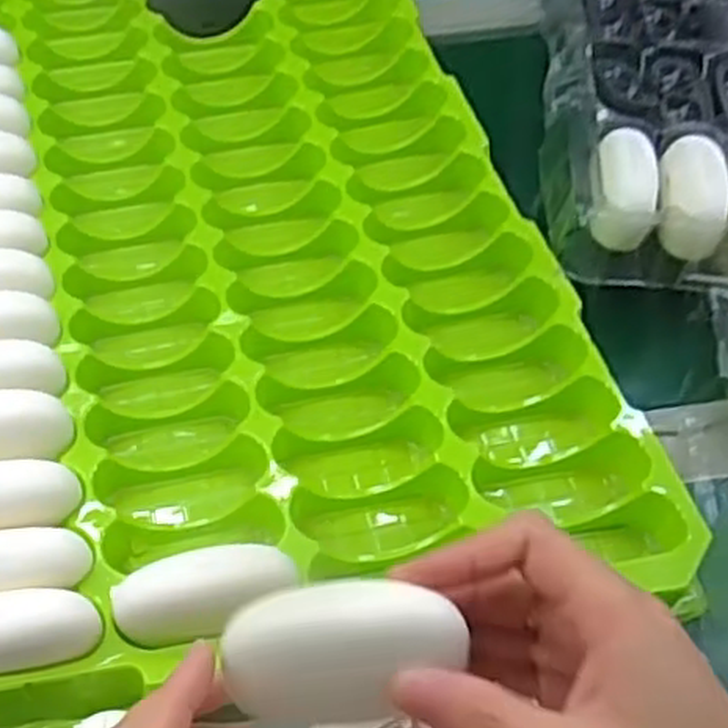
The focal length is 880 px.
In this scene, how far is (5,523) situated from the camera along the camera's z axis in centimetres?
32.6

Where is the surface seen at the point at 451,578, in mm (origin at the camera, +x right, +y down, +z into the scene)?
(24, 61, 252)

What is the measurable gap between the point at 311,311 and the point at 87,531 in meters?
0.17

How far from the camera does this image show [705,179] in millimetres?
464

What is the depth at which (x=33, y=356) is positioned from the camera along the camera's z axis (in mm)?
377

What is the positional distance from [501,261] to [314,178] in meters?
0.11

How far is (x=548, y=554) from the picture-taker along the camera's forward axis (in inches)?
9.81

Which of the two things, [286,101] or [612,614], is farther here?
[286,101]

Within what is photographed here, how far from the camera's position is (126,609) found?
30.3 centimetres

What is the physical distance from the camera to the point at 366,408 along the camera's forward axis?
1.351ft

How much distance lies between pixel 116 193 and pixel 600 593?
36.7 cm

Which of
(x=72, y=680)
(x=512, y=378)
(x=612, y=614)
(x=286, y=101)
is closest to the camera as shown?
(x=612, y=614)

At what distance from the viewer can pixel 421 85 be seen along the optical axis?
21.86 inches

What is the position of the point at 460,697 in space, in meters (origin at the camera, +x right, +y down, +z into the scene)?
(0.025, 0.088, 0.230)

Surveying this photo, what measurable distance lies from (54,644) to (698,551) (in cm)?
24.6

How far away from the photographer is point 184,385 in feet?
1.37

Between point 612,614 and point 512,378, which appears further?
point 512,378

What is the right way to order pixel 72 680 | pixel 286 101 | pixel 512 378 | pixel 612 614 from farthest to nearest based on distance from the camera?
1. pixel 286 101
2. pixel 512 378
3. pixel 72 680
4. pixel 612 614

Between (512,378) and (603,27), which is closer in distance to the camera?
(512,378)

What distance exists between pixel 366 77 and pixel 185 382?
251mm

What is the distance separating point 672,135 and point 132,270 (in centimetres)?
27.3

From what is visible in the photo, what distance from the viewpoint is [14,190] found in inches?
17.40

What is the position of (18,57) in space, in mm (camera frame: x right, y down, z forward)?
(-202, -176, 526)
